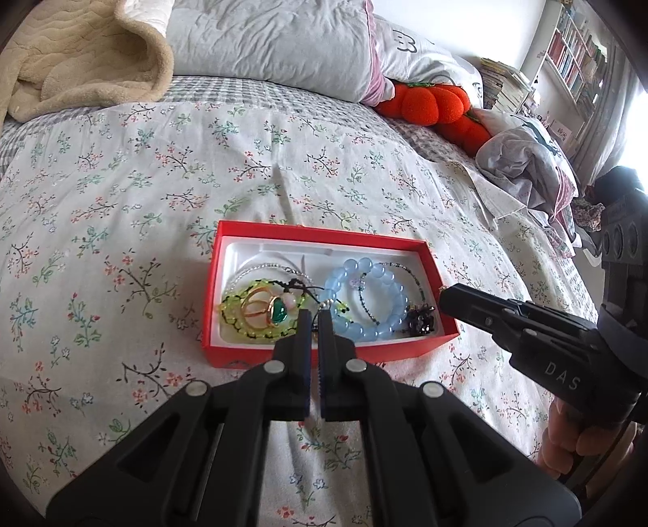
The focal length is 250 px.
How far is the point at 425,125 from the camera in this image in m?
0.692

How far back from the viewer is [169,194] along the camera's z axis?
251mm

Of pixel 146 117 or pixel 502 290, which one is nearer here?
pixel 146 117

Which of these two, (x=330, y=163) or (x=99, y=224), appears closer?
(x=99, y=224)

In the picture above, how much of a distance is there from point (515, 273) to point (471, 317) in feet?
1.139

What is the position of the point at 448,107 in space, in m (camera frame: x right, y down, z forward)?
(0.426, -0.462, 0.594)

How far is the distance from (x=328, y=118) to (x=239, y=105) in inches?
6.71

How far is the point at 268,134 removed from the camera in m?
0.339

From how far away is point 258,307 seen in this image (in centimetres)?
15.0

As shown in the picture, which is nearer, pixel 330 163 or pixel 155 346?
pixel 155 346

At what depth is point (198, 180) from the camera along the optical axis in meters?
0.287

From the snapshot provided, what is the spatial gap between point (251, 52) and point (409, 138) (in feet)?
1.592

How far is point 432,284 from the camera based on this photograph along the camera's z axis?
7.70 inches

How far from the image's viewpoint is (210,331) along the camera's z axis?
0.129 m

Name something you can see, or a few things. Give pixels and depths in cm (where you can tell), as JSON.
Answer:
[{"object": "blue bead bracelet", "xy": [367, 300]}, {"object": "green stone ring", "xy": [278, 311]}, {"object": "small dark charm", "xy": [421, 321], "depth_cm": 16.8}, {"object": "red box", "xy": [388, 351], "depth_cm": 15.7}]

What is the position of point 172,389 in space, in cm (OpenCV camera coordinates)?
(-9.6, 9.1, 13.2)

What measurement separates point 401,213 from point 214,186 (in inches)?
10.51

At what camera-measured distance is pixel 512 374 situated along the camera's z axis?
0.212m
